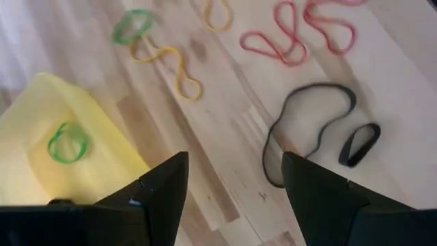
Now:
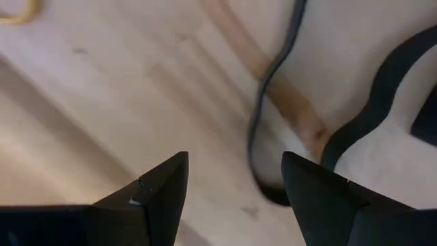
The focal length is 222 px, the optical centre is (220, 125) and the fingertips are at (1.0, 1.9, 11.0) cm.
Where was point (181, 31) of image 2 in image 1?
[242, 108]
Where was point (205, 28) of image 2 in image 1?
[251, 107]
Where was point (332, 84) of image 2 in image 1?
[300, 134]
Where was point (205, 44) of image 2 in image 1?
[251, 113]
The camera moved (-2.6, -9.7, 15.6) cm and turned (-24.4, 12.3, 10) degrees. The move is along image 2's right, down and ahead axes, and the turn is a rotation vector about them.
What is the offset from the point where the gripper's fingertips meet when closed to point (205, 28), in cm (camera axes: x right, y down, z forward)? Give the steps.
Same point in image 1: (251, 107)
Lens distortion: small, but the parallax is too slight for a reliable depth
Depth ≈ 10.2 cm
Right of the camera = (x − centre x) × depth / focal length = (205 − 220) × 10.2 / 222 = -0.7 cm
Down from the camera = (y − centre y) × depth / focal length = (28 − 125) × 10.2 / 222 = -4.5 cm
From the fingertips = (right, down, depth) − fingertips = (-0.7, -4.5, 10.2) − (1.0, 1.9, 11.0) = (-1.7, -6.4, -0.8) cm
Is that point where the fingertips would close? no
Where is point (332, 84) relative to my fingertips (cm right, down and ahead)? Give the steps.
Same point in image 1: (300, 134)
Lens distortion: small
With the camera's turn undone = (300, 134) rotated by (24.4, -12.3, -10) degrees = (245, 26)
Parallax in x = 245 − 332 = -87 px
Pixels from centre = 245 − 220 = 25 px
Depth = (focal length × move right − pixels from centre × move ahead) / parallax = (222 × (-2.6) − 25 × 15.6) / (-87) = (-577.2 − 390) / (-87) = -967.2 / (-87) = 11.1 cm
Right of the camera = (x − centre x) × depth / focal length = (332 − 220) × 11.1 / 222 = 5.6 cm
Down from the camera = (y − centre y) × depth / focal length = (84 − 125) × 11.1 / 222 = -2.0 cm
From the fingertips = (right, down, depth) − fingertips = (5.6, -2.0, 11.1) − (1.0, 1.9, 11.0) = (4.6, -3.9, 0.1) cm
Is that point where the fingertips would close? no
